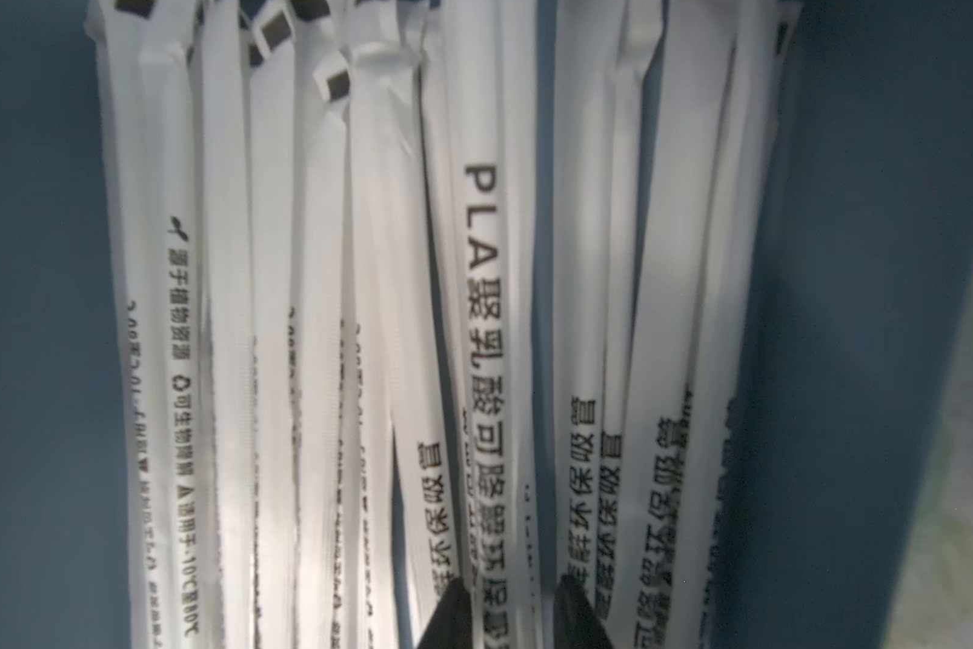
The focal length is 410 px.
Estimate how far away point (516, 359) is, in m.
0.09
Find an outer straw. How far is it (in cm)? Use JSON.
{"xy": [700, 22], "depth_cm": 8.1}
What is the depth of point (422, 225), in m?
0.10
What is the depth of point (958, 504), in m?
0.09
